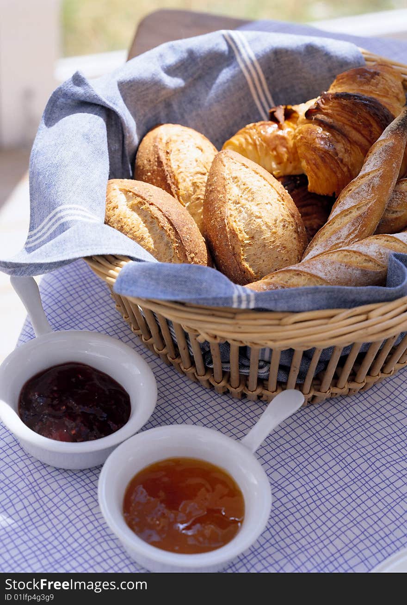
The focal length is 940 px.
(1) Between the red berry jam located at <74, 403> and the croissant located at <338, 138>, which is nearer the lens?
Solution: red berry jam
(2) How long do you think the red berry jam located at <74, 403> is? I need it in inches.
Solution: 2.3
(3) Measure the width of the white ramekin located at <200, 450> from the image. I need it in inches.
Solution: 3.0
(4) Give the true size of the white ramekin located at <200, 450> along its longest axis. I need it in inches.
Solution: 4.6
(5) Determine whether the crusty bread roll located at <249, 219> is wider than 2 inches. True or false?
Solution: True.
